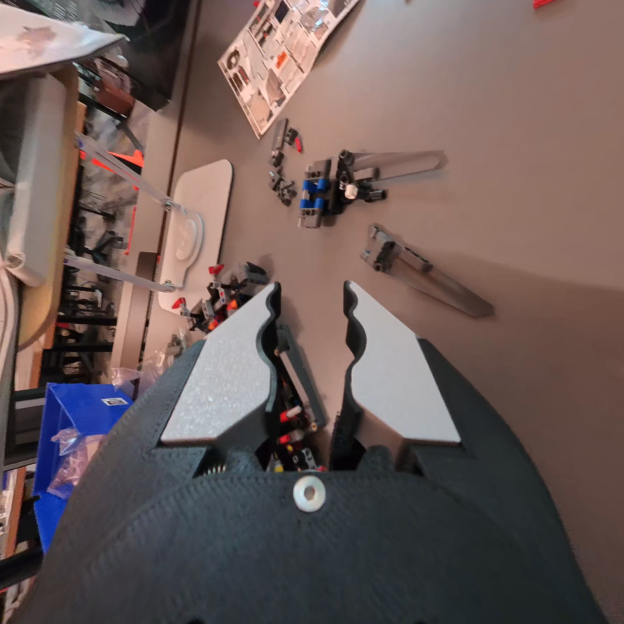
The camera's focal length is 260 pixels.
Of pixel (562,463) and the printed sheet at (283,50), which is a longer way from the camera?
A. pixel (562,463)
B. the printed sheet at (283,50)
B

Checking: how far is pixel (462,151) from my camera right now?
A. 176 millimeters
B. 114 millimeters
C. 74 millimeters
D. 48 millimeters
A

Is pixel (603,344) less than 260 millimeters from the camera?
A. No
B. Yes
B

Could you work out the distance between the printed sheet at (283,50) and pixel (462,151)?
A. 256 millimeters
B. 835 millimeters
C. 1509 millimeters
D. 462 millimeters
A

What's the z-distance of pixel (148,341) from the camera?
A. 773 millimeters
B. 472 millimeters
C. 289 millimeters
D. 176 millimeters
B

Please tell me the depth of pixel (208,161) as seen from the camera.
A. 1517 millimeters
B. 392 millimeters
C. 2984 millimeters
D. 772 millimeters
B

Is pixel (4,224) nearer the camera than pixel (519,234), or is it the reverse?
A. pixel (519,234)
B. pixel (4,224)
A

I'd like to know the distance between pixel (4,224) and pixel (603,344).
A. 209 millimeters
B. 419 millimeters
B

